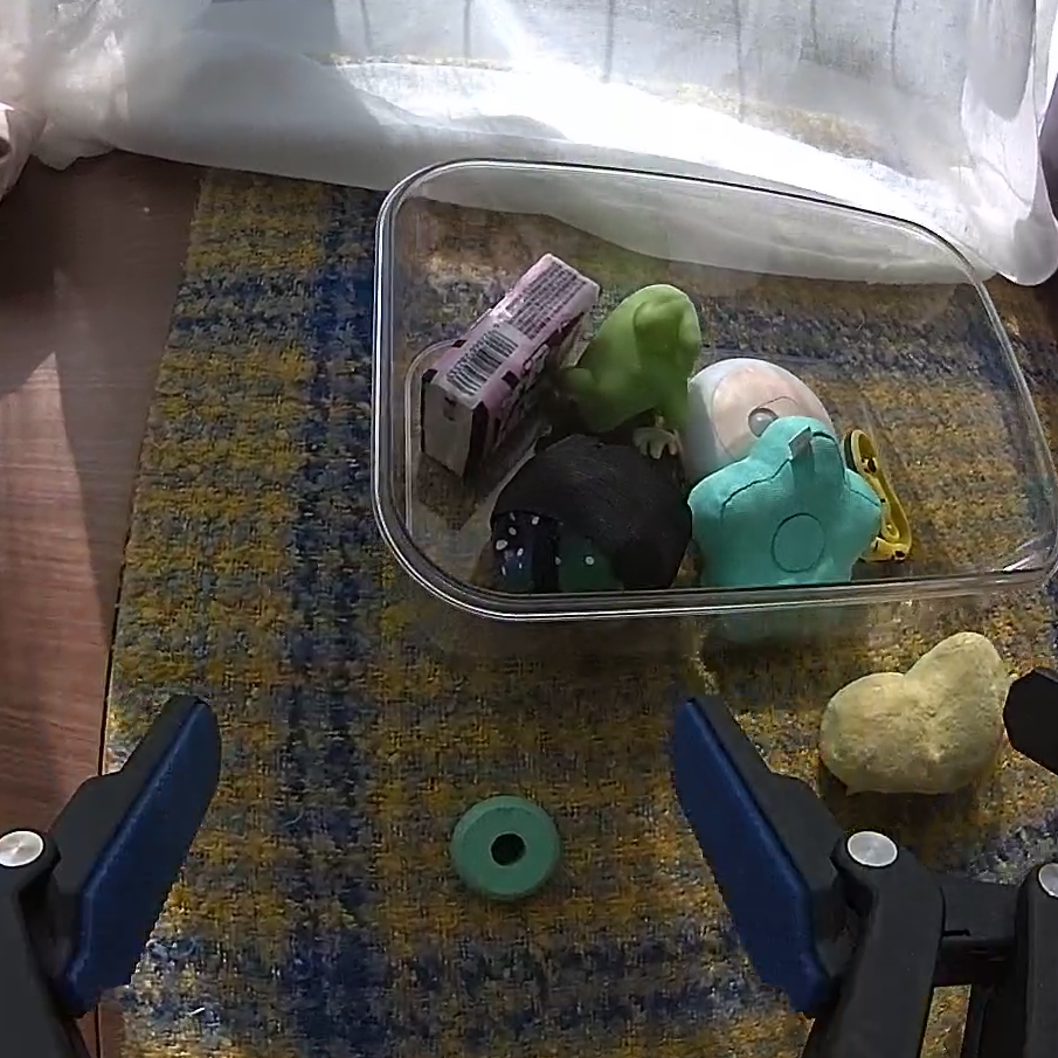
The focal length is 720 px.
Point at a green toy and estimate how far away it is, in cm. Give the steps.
Position in the image: (636, 364)
Endpoints: (587, 346), (689, 377)
Apparent size = sqrt((689 - 587)^2 + (377 - 346)^2) = 107 px
Actual size ≈ 3.7 cm
Distance from the camera = focal length * actual size / apparent size = 720 * 3.7 / 107 = 24.9 cm
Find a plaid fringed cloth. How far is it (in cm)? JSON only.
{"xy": [357, 1050], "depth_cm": 18.5}
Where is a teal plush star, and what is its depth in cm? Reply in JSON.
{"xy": [779, 517], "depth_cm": 21.5}
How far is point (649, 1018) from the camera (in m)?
0.191
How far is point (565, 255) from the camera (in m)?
0.300
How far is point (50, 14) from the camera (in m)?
0.262
